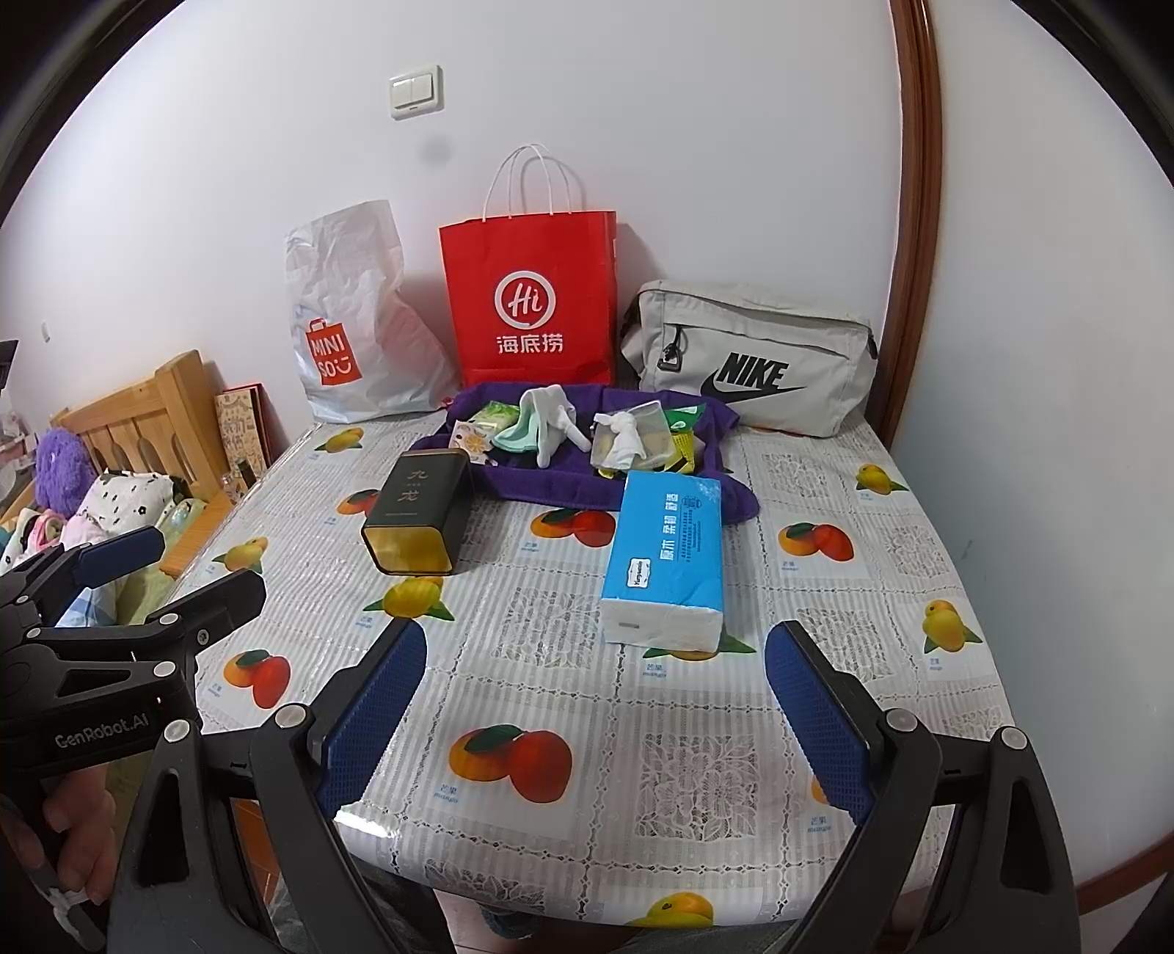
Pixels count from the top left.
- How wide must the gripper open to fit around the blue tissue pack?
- around 83 mm
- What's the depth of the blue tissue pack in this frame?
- around 312 mm
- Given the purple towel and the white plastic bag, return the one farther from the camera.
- the white plastic bag
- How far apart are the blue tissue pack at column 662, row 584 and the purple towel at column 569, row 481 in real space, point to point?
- around 175 mm
